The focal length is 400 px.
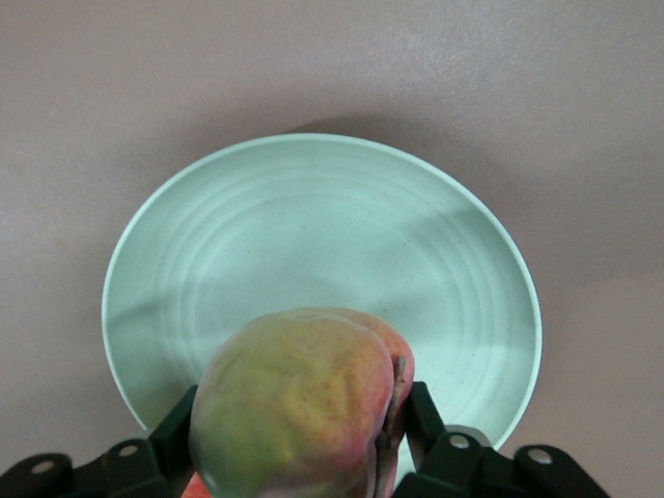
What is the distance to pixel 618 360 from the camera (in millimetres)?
224

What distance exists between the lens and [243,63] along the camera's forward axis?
0.615 feet

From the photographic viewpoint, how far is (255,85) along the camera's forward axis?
0.624ft

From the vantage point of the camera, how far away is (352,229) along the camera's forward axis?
0.676 feet

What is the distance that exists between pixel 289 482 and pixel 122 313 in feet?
0.500

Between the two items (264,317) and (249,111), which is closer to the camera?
(264,317)

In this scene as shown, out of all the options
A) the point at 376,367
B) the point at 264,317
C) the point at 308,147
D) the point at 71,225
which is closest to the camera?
the point at 376,367

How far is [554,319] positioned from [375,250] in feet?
0.350

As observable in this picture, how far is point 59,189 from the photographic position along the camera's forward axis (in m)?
0.214

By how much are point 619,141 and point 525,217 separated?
5.3 cm

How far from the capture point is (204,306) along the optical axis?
0.734ft

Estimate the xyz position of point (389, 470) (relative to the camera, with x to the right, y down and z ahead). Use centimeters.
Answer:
(1.7, 6.8, 12.4)

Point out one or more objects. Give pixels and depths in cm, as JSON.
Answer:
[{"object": "pale green plate", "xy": [311, 240], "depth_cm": 20.9}]

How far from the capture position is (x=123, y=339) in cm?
21.9

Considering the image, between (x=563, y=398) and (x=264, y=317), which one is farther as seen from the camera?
(x=563, y=398)

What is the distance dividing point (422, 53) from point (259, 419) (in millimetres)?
165

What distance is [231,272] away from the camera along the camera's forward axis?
0.712 feet

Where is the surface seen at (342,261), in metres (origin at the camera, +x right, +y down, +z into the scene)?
(0.004, 0.006, 0.212)
